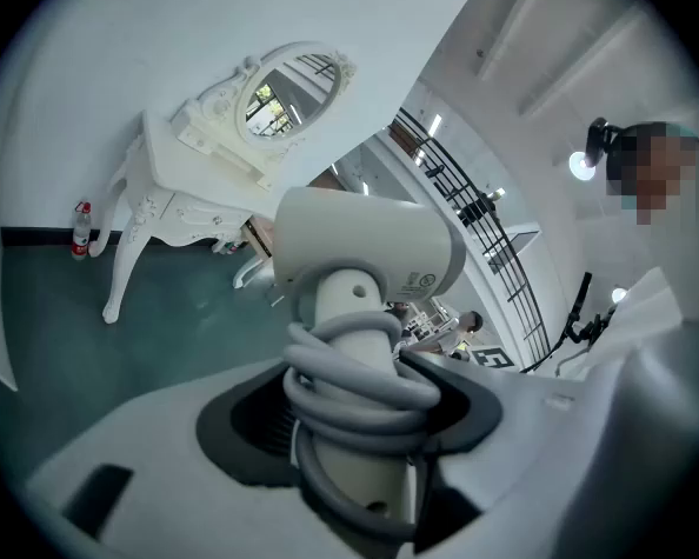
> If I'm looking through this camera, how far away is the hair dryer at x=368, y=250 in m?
Looks like 0.10 m.
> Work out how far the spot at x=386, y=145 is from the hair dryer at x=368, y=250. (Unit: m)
They're about 4.19 m apart.
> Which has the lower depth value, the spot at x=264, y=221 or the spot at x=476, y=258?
That would be the spot at x=264, y=221.
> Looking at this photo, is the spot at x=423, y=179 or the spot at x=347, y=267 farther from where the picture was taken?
The spot at x=423, y=179.
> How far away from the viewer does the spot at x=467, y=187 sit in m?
I'd estimate 3.36 m.
